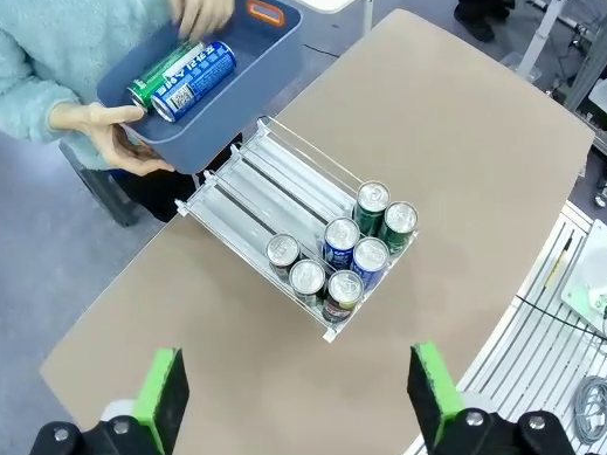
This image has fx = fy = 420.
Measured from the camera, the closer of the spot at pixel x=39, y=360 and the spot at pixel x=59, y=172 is the spot at pixel x=39, y=360.
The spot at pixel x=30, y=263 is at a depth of 169.1 centimetres.
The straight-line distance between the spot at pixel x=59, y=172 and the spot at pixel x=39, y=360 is 93.3 centimetres.
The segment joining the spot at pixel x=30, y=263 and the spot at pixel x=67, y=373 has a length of 131.5 centimetres.
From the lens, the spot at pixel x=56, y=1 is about 45.1 centimetres away.
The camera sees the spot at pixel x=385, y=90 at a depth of 87.1 centimetres.
